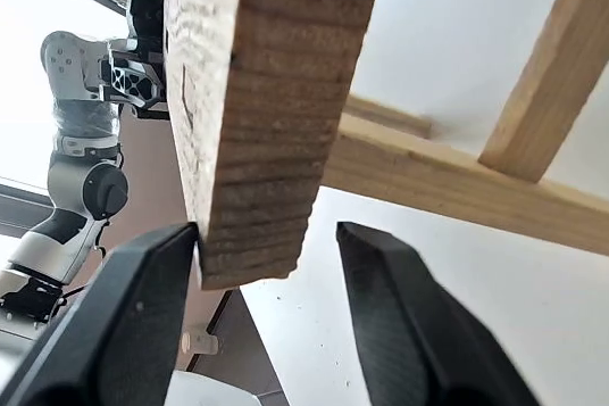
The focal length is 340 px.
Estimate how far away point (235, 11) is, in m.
0.065
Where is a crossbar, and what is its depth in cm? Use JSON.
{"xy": [470, 183], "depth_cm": 11.4}
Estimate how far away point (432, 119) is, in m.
0.304
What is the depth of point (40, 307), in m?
0.382
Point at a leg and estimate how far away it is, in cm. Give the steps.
Location: (573, 41)
Edges: (542, 30), (608, 60)
Apparent size = √((608 - 542)² + (60 - 30)²) = 72 px
True size ≈ 2.3 cm
Distance = focal length · true size / apparent size = 340 · 2.3 / 72 = 10.9 cm
